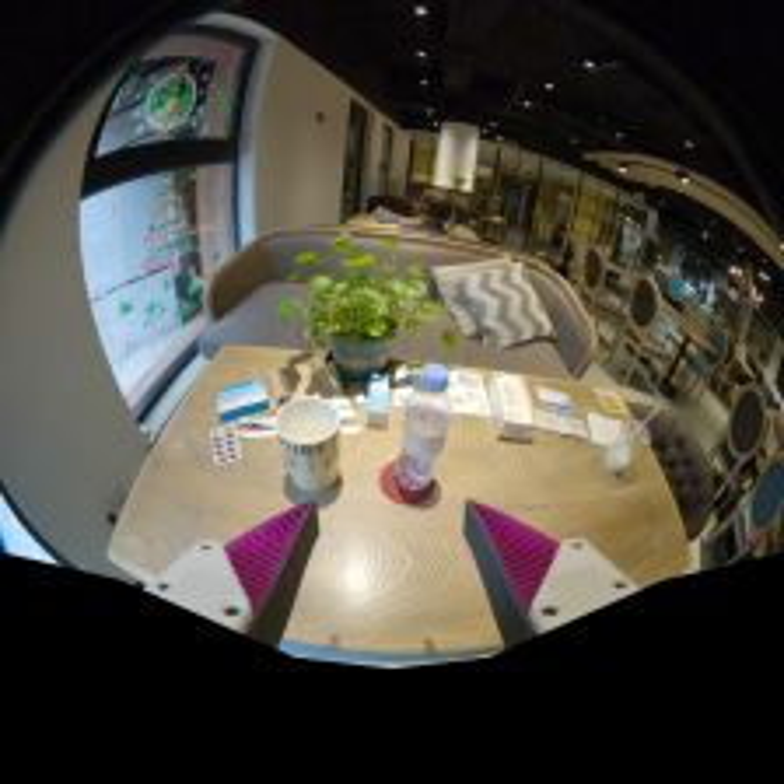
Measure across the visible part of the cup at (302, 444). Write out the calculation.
Physical size: about 7.3 cm
Opposite edges: (282, 446), (338, 442)
Apparent size = sqrt((338 - 282)^2 + (446 - 442)^2) = 56 px
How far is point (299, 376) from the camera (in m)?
0.61
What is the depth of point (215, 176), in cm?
109.6
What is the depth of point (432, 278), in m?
1.50
